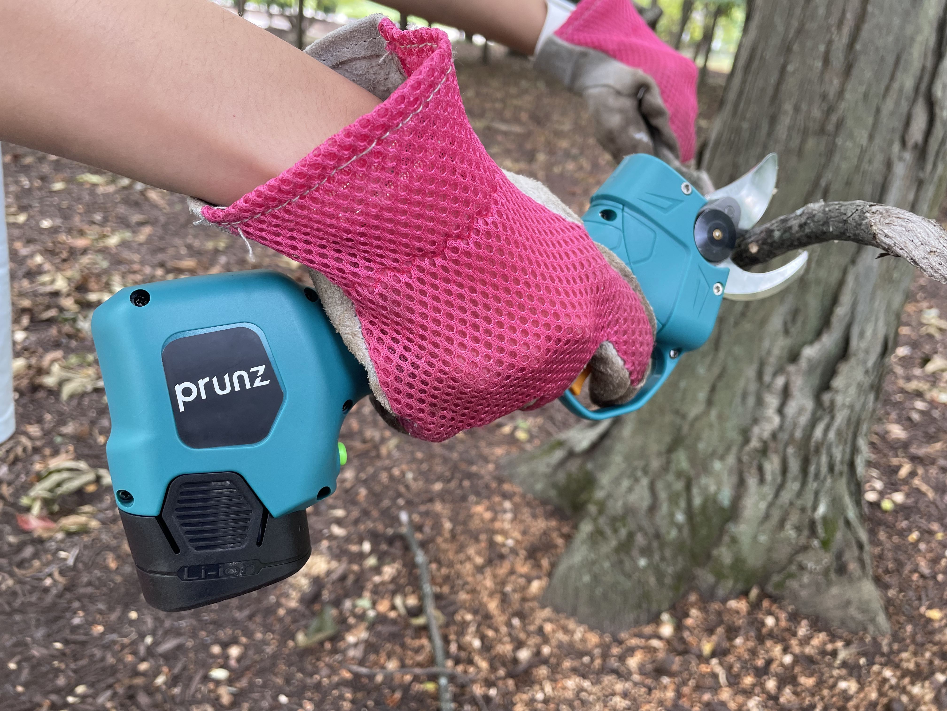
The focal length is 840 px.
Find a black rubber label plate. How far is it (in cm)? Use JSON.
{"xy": [222, 388], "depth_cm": 30.7}
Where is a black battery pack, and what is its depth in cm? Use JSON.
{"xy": [212, 542], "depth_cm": 31.7}
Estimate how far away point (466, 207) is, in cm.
30.1
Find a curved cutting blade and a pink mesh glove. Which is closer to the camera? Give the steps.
Curved cutting blade: pixel (760, 282), depth ≈ 40.1 cm
Pink mesh glove: pixel (441, 251), depth ≈ 30.4 cm
Depths: 30.4 < 40.1
Answer: pink mesh glove
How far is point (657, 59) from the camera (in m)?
0.44
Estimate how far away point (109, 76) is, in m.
0.25
